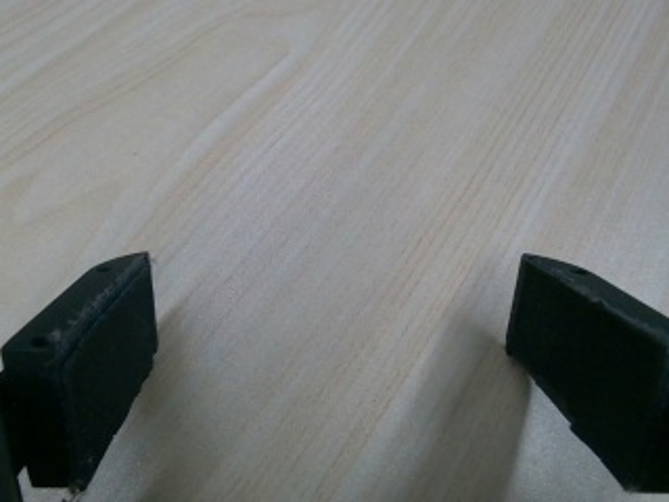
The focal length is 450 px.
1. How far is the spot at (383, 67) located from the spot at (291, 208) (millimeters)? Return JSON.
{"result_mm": 62}
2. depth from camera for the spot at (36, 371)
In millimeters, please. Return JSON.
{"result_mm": 56}
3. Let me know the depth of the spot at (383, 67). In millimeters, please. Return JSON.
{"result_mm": 149}
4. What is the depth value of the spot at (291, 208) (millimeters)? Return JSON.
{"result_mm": 120}
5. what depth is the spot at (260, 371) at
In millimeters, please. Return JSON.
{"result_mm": 99}
